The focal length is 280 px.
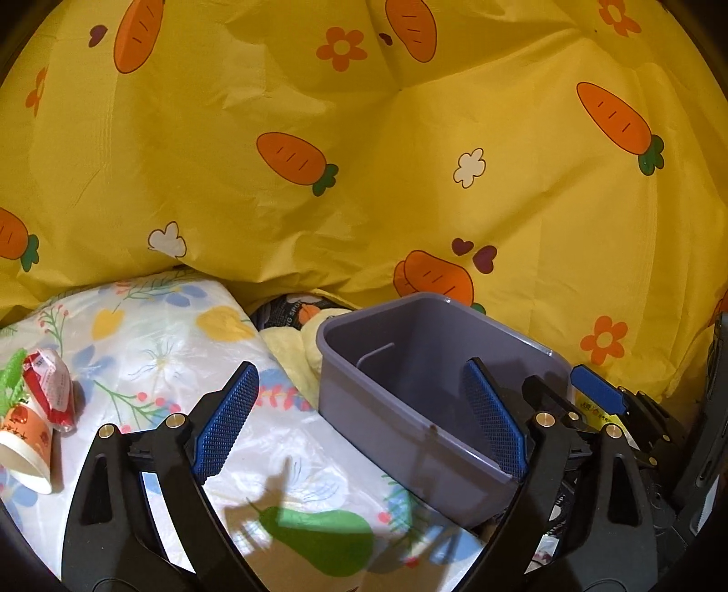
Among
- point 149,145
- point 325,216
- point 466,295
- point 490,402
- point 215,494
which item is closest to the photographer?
point 490,402

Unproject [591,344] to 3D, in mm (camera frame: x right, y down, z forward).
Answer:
(362, 84, 315)

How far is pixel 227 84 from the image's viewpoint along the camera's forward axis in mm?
304

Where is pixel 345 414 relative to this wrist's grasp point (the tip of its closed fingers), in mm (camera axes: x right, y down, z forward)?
(-13, 70, 87)

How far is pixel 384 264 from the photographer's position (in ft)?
1.772

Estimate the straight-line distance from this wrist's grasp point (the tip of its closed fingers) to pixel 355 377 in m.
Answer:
0.064

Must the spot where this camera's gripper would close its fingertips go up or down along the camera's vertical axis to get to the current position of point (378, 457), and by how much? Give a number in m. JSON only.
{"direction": "down", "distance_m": 0.104}

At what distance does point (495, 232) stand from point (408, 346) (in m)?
0.223

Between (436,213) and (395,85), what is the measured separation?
26.9 cm

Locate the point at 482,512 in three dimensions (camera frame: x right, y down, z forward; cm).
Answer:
(8.9, 16.2, 13.7)

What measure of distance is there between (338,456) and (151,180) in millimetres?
373

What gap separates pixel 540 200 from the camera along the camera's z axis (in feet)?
1.086

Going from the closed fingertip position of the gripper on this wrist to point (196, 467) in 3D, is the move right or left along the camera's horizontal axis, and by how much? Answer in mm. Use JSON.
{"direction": "left", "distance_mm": 47}

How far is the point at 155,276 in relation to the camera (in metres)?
0.349

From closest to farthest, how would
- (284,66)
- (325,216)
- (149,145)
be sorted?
(149,145), (284,66), (325,216)

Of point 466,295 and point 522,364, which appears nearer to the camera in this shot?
point 522,364

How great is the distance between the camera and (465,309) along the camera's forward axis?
0.355m

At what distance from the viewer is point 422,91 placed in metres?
0.405

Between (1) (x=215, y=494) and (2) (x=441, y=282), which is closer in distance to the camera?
(1) (x=215, y=494)

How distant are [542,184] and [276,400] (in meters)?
0.442

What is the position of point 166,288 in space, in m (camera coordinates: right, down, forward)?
(-0.286, -0.003, 0.335)

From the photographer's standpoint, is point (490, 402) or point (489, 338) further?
point (489, 338)

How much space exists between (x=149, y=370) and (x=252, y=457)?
0.152 metres

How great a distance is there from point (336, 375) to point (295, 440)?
0.073m

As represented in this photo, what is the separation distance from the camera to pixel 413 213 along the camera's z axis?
0.477m

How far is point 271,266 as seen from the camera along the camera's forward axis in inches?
19.25

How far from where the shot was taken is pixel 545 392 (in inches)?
5.09
